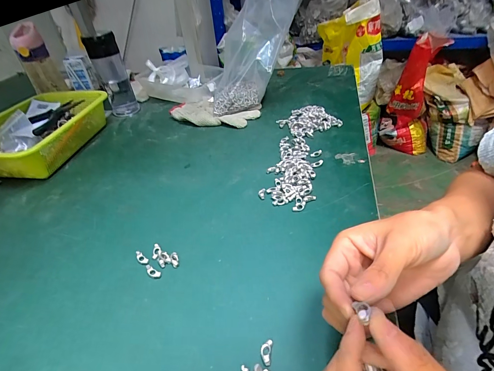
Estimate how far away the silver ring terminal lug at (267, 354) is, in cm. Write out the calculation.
Edge pixels: (269, 339), (266, 366)
Actual size ≈ 2.5 cm
Apparent size = √((269 − 266)² + (366 − 339)²) = 27 px
Focal length ≈ 280 px
Distance = focal length × actual size ÷ apparent size = 280 × 2.5 ÷ 27 = 25.9 cm
